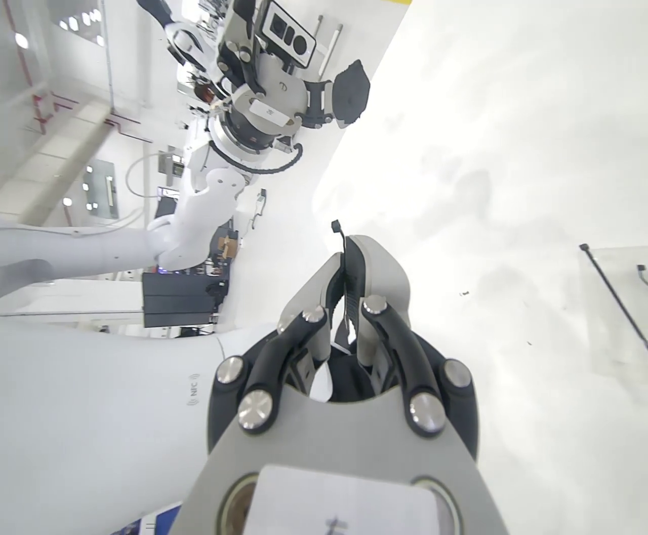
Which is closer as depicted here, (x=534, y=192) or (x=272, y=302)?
(x=534, y=192)

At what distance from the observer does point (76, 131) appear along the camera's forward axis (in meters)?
4.590

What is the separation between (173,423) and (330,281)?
0.318 m

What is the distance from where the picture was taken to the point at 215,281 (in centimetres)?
436.6

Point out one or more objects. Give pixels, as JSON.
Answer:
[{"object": "zip tie", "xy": [336, 227]}, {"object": "clear sheet", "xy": [614, 303]}]

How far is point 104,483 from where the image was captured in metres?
0.221

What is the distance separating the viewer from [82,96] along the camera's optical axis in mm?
4775

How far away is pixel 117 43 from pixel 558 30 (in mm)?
7452

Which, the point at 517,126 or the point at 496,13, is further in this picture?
the point at 496,13

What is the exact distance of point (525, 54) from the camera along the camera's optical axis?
26.2 cm

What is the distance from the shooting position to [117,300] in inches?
168.01

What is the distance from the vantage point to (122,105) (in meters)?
5.076

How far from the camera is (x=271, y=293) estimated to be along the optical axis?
9.250 ft

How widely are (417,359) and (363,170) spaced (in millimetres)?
461

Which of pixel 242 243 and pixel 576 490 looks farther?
pixel 242 243

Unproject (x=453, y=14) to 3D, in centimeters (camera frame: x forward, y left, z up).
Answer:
(35.0, -17.0, 36.5)

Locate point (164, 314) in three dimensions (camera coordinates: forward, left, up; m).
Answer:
(4.104, 3.255, -1.164)

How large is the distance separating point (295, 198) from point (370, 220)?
232.2cm
